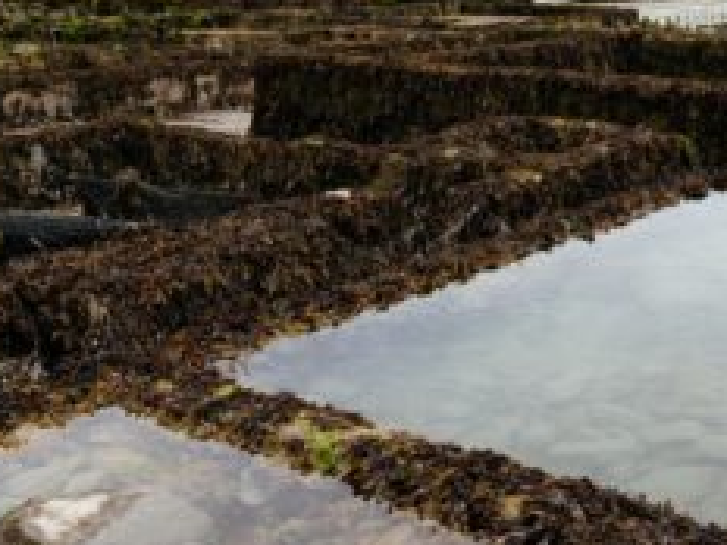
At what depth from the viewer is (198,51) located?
23174mm

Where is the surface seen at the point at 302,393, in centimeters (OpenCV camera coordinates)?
(-29, 61, 675)

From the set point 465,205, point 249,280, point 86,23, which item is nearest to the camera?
point 249,280

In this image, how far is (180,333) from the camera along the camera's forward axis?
299 inches

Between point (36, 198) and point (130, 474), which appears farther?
point (36, 198)

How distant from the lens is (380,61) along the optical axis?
1632 cm

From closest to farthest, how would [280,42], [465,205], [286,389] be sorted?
[286,389] < [465,205] < [280,42]

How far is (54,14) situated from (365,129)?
78.1 ft

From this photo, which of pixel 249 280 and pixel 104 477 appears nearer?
pixel 104 477

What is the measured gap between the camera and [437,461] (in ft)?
17.8

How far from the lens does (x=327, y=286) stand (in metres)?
8.51

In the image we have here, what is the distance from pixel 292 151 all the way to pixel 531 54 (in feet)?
24.1

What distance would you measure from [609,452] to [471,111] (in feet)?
32.2

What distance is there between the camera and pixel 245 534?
5.24 m

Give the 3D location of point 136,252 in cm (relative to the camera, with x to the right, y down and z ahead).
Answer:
(-134, -13, 815)

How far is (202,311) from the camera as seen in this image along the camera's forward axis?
308 inches

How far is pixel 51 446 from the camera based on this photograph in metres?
6.21

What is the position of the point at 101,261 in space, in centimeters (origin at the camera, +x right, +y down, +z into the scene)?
(-149, -8, 791)

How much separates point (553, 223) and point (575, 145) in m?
2.66

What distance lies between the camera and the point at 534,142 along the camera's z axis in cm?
1249

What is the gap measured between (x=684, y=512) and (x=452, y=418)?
145cm

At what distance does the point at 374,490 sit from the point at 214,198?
215 inches

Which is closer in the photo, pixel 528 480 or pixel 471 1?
pixel 528 480
